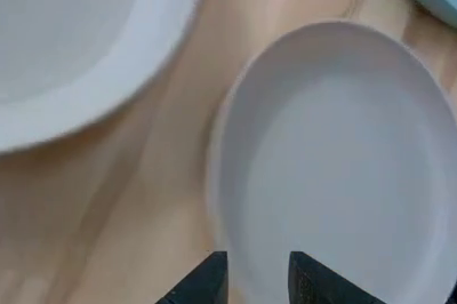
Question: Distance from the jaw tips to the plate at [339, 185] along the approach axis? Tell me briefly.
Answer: Still 123 millimetres.

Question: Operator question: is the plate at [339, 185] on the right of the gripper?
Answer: Yes.

